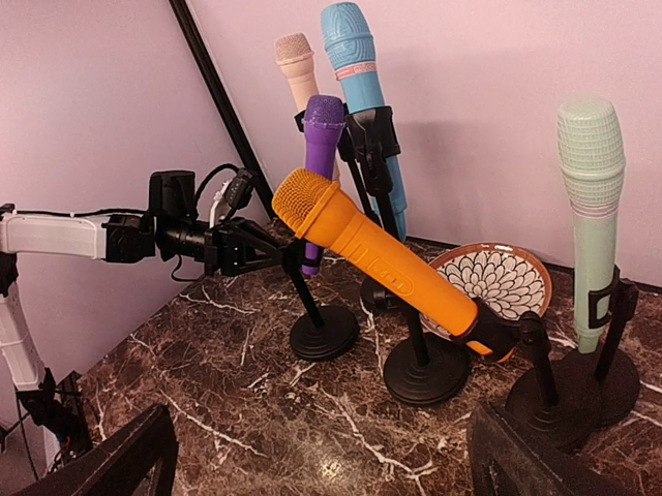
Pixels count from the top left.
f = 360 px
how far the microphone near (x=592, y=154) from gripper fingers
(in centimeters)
Measured from the fingertips, the microphone near (x=592, y=154) is 19.3 centimeters away.

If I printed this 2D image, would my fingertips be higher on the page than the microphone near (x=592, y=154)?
No.

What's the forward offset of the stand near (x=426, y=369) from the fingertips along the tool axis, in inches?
The axial distance from the jaws to the stand near (x=426, y=369) is 9.7 inches.

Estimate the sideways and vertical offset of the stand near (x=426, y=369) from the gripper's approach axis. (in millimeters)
The alignment correction needed for the stand near (x=426, y=369) in the gripper's own frame is 129 millimeters right and 225 millimeters down.

